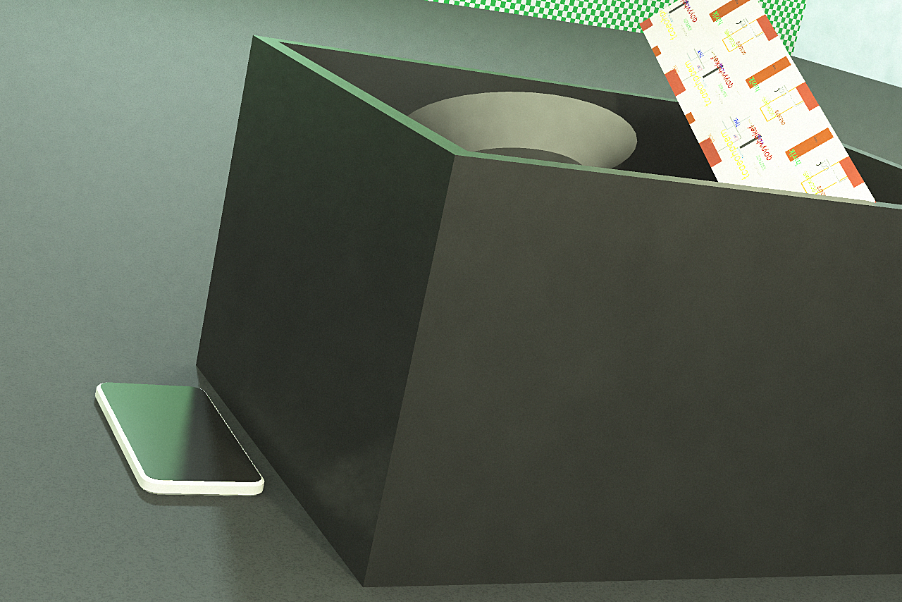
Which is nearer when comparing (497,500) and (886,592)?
(497,500)

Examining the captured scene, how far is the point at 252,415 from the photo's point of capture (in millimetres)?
904

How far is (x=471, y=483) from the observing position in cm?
75.7

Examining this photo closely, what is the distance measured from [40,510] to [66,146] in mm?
841

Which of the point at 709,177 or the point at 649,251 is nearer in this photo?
the point at 649,251

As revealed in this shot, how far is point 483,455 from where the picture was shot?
75.4cm

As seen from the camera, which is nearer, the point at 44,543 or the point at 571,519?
the point at 44,543

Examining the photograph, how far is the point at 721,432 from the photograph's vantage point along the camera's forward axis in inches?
32.10

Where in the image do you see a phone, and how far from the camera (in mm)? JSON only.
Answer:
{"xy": [177, 440], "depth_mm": 856}

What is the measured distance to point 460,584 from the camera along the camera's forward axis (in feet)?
2.543

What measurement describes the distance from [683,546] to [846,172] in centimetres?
22.4

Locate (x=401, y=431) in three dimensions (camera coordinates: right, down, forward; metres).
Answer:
(-0.024, 0.063, 0.729)

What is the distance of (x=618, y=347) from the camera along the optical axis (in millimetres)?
767

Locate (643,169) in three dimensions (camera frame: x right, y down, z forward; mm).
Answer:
(137, -94, 1087)

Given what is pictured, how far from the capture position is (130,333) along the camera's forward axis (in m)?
1.037

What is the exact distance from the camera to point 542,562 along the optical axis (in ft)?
2.603

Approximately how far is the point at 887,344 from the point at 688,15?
0.816 feet

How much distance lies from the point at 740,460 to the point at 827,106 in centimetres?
293.1
